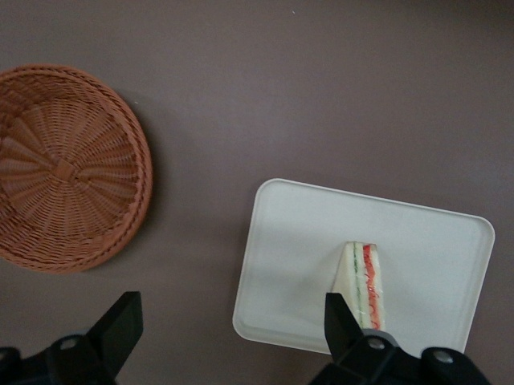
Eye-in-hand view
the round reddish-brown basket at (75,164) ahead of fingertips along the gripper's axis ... 32.0 cm
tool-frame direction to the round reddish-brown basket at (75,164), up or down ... up
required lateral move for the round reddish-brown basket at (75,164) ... left
